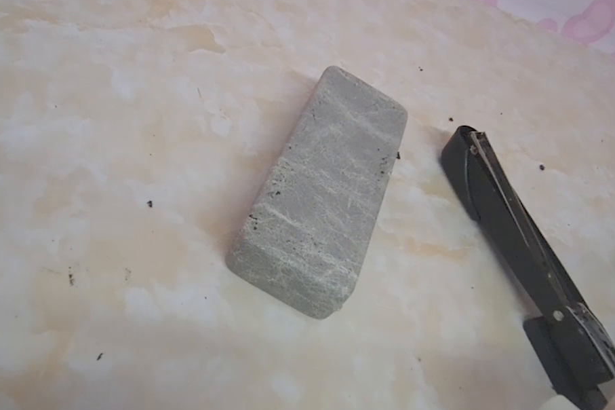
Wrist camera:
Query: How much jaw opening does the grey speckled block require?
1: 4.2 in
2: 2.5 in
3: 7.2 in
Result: 2
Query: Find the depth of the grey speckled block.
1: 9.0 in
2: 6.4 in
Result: 1
